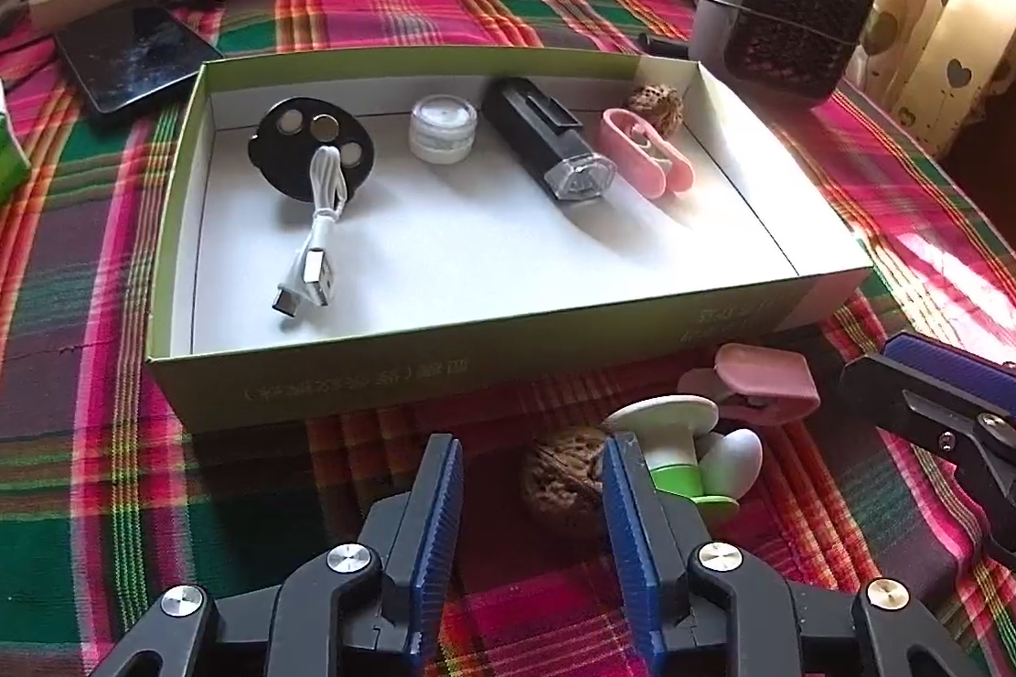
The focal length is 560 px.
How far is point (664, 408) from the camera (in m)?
0.14
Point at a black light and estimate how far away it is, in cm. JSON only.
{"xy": [550, 138], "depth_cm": 21.8}
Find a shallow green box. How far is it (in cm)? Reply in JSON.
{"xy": [441, 367], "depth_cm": 14.5}
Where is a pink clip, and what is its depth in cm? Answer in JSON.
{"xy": [647, 152], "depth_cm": 24.1}
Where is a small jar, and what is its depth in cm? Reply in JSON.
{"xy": [443, 126], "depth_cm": 21.2}
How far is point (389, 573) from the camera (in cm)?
7.2
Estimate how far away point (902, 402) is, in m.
0.13
